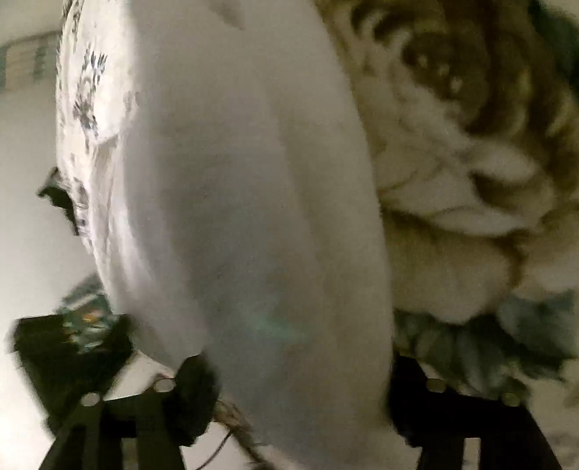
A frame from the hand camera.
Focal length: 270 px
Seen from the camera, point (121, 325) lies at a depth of 20 centimeters.
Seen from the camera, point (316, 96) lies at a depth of 6 centimeters.
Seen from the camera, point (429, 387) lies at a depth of 6 centimeters.
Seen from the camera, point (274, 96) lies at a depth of 7 centimeters.
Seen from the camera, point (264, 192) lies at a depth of 8 centimeters.
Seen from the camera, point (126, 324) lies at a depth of 19 centimeters.
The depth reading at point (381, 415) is 7 centimeters.
